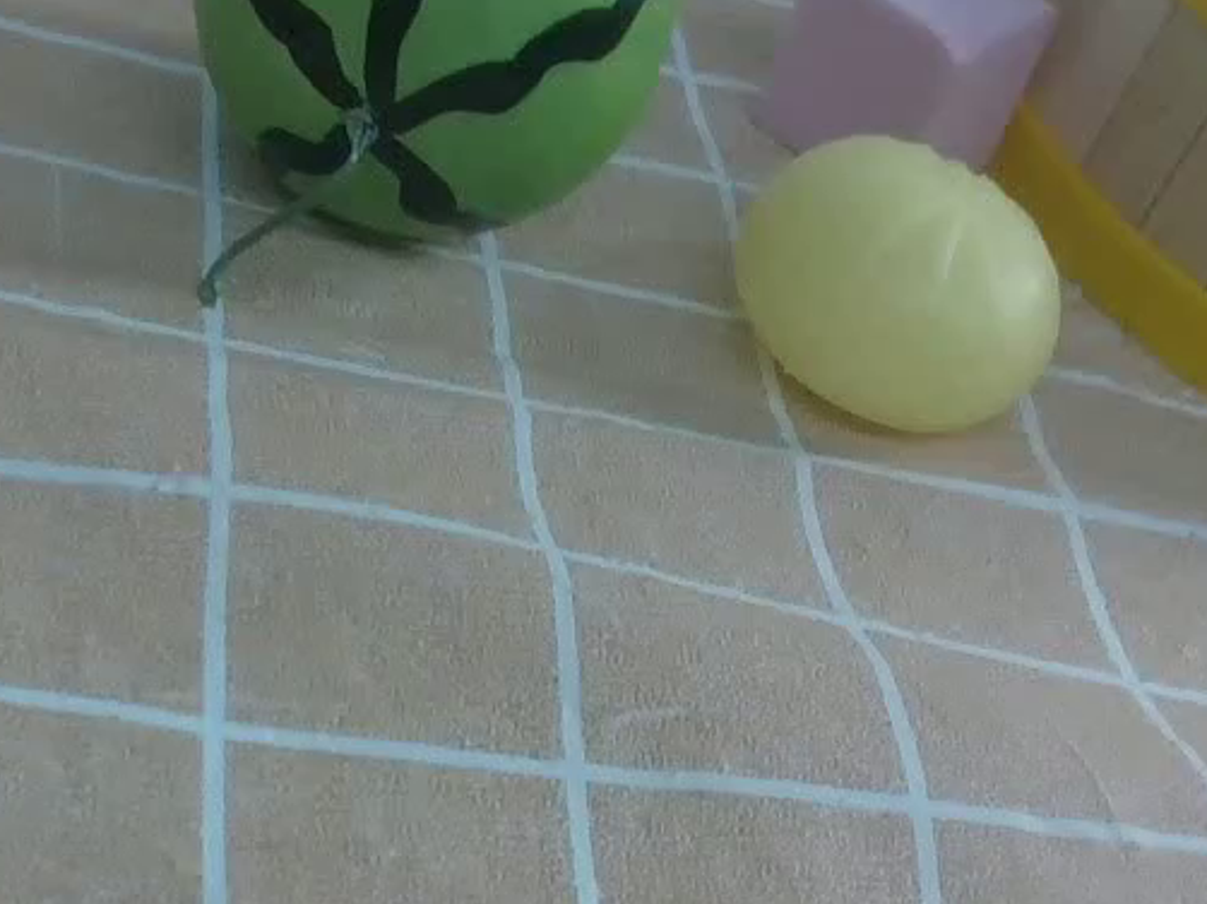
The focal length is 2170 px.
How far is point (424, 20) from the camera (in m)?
0.309
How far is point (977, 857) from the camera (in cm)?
29.2
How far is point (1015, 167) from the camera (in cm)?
42.1
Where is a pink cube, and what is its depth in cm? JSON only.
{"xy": [917, 30], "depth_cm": 38.6}
